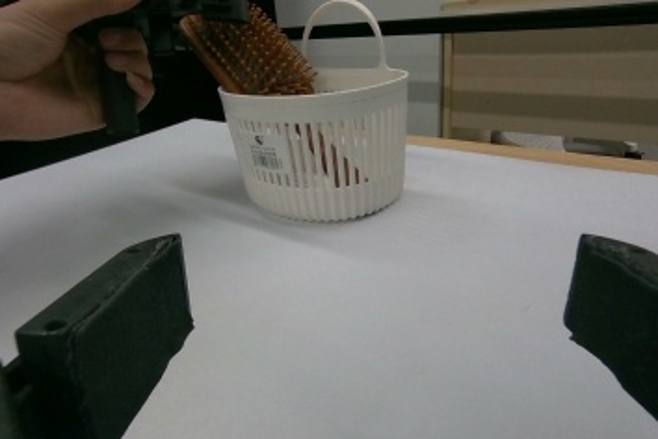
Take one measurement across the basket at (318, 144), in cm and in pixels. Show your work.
True size ≈ 14.2 cm
Opposite edges: (232, 140), (406, 91)
Size in pixels = √((406 − 232)² + (140 − 91)²) = 181 px
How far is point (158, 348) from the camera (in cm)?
7.8
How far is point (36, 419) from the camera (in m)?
0.058
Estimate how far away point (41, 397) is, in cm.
5.8
